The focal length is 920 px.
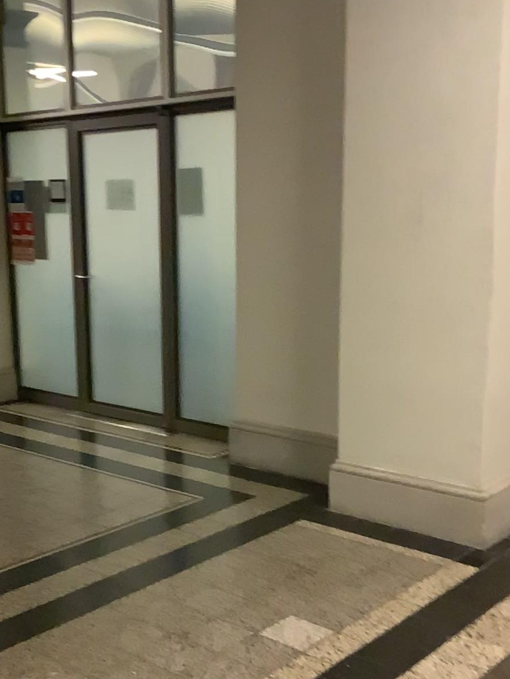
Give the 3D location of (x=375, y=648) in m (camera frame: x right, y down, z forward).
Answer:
(0.42, 1.08, 3.18)

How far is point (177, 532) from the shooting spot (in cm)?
425

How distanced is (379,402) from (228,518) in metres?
0.92

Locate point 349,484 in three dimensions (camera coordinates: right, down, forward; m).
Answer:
(0.47, 0.72, 4.55)

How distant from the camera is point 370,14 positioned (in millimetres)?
4255

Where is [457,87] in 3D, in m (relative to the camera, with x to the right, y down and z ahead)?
(0.86, -1.07, 4.02)

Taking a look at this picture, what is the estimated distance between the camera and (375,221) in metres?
4.35

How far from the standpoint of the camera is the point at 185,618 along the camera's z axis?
3.37 metres

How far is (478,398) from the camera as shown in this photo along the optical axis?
4.03 m

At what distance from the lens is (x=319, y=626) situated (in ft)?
10.9

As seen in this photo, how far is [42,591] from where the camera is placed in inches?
140

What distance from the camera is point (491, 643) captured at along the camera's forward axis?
321 cm

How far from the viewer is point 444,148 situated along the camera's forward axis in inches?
161
